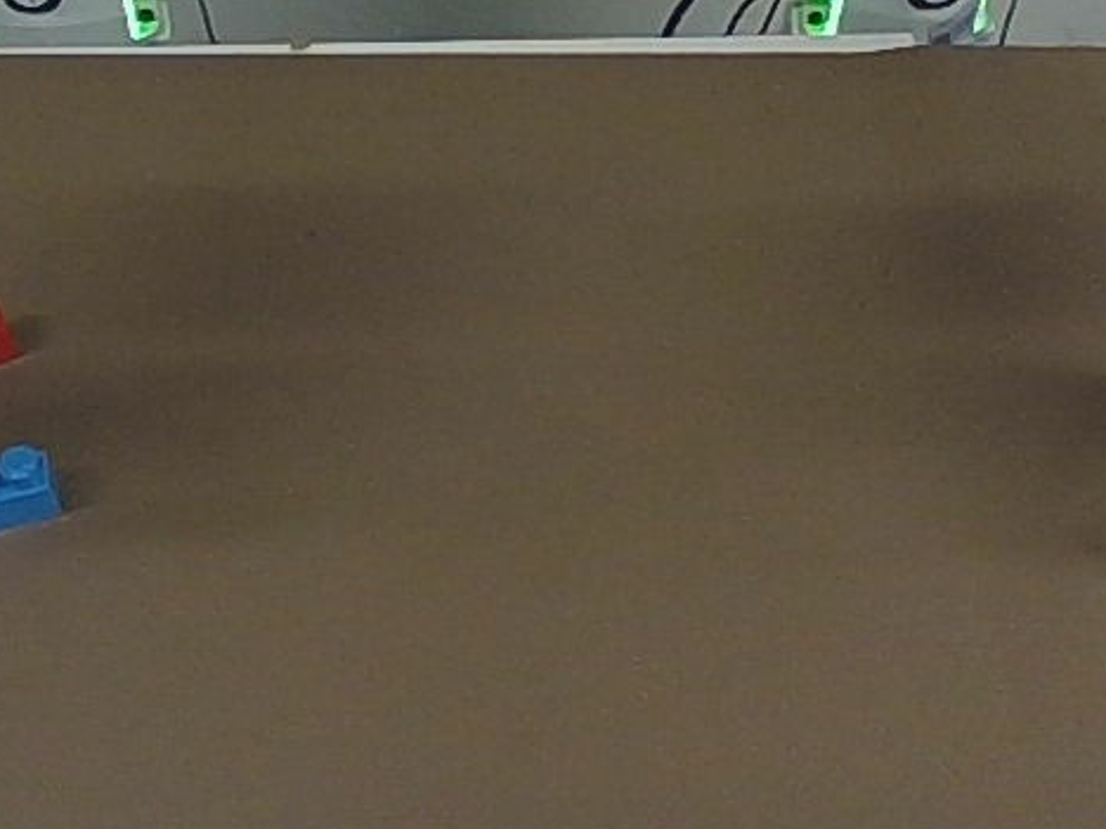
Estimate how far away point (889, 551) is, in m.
0.979
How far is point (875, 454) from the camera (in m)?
1.018
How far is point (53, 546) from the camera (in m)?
0.969
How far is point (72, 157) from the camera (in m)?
1.170
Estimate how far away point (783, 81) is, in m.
1.237
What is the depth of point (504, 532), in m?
0.981
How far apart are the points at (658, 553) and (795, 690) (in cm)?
12.5
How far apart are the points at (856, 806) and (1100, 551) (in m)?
0.251
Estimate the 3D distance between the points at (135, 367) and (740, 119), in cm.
53.1
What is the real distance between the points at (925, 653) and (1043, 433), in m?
0.197
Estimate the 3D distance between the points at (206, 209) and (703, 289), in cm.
39.2
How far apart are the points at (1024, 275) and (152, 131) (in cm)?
70.1
